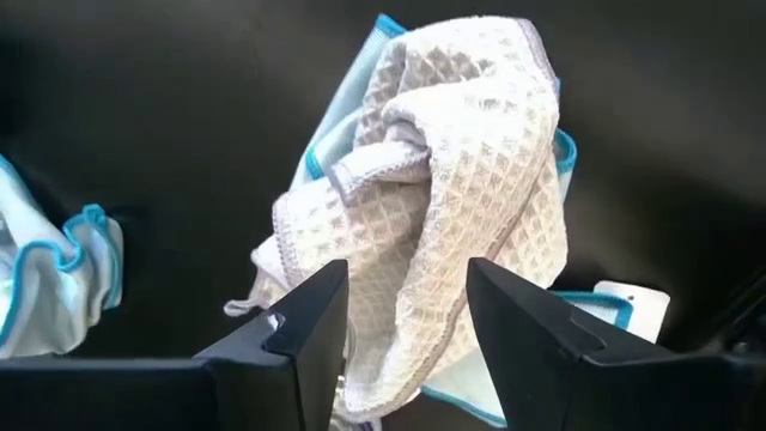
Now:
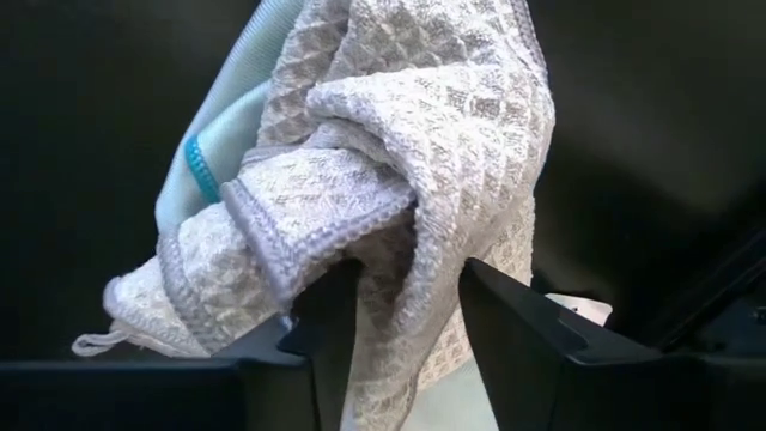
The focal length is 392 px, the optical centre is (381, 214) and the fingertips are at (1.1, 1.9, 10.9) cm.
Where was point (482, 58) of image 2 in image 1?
[492, 73]
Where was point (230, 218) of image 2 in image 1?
[327, 181]
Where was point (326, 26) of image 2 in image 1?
[393, 65]
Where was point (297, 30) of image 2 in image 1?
[377, 70]
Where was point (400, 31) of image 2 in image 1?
[438, 63]
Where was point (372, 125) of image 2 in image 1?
[410, 116]
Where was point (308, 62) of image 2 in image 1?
[384, 90]
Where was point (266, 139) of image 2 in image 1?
[358, 145]
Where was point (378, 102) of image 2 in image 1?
[416, 103]
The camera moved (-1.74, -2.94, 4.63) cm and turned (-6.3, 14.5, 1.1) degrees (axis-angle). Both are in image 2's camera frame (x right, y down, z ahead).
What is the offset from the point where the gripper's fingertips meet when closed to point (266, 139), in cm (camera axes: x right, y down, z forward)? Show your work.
Match in image 1: (358, 145)
Lens distortion: small
Corrected for the turn = (358, 145) rotated by (6.3, -14.5, -1.1) degrees = (251, 96)
Shift in y = 96 - 139 = -43 px
Pixels from centre = 96 - 214 = -118 px
Depth = (focal length * move down - pixels from centre * move ahead) / shift = (392 * (-2.94) - (-118) * 4.63) / (-43) = (-1152.48 - (-546.34)) / (-43) = -606.14 / (-43) = 14.1 cm
Right of the camera = (x - centre x) * depth / focal length = (266 - 381) * 14.1 / 392 = -4.1 cm
Down from the camera = (y - centre y) * depth / focal length = (139 - 214) * 14.1 / 392 = -2.7 cm
From the fingertips = (right, down, depth) - fingertips = (-4.1, -2.7, 14.1) - (1.1, 1.9, 10.9) = (-5.2, -4.6, 3.2) cm
Between the fingers? no
